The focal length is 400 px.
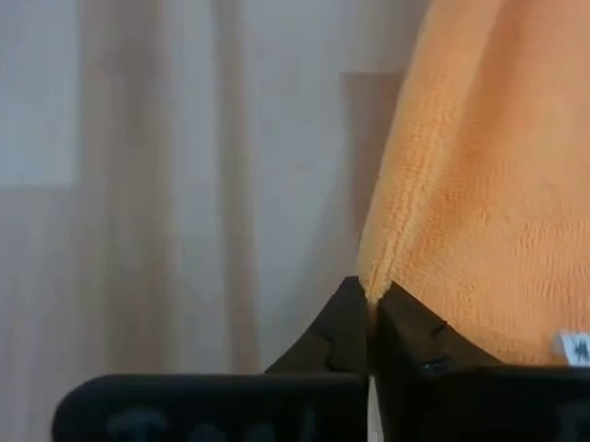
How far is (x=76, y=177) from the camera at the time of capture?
125 mm

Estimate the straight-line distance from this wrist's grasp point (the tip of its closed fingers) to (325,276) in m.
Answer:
0.02

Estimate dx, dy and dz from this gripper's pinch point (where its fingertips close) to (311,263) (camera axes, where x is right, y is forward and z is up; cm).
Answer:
(-1.2, 1.9, 0.6)

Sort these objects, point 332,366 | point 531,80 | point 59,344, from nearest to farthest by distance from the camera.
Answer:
1. point 332,366
2. point 59,344
3. point 531,80

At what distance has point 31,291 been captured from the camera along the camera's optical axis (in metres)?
0.12

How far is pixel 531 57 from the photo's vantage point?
0.471 ft

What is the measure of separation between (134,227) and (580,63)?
0.17 m

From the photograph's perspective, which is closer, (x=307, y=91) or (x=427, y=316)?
(x=427, y=316)

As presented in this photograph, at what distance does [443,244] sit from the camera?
4.98 inches

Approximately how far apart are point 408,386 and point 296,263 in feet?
0.22

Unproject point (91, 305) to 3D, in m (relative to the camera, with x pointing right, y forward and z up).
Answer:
(-0.059, 0.120, -0.025)

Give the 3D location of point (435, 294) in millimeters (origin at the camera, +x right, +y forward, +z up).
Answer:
(44, 122, -23)

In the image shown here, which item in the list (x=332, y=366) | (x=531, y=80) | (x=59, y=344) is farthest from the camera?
(x=531, y=80)

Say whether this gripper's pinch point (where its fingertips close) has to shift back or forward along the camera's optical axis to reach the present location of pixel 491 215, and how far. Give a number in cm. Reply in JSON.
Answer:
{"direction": "forward", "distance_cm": 2.4}

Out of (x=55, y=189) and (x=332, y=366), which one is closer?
(x=332, y=366)

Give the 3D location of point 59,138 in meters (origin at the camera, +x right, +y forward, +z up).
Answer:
(-0.072, 0.126, 0.025)

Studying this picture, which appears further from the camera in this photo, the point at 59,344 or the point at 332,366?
the point at 59,344

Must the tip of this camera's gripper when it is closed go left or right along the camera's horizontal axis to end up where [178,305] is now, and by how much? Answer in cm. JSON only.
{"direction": "left", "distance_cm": 5.2}

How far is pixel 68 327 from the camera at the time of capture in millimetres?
118

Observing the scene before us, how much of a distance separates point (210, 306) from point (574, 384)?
0.336 feet

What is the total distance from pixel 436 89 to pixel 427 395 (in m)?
0.10

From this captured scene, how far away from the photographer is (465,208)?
131mm

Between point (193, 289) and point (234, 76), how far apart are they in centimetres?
7.0

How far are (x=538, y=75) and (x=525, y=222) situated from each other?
57 millimetres

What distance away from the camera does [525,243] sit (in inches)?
5.20

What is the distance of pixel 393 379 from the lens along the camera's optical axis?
0.07 m

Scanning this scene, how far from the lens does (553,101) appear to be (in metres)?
0.14
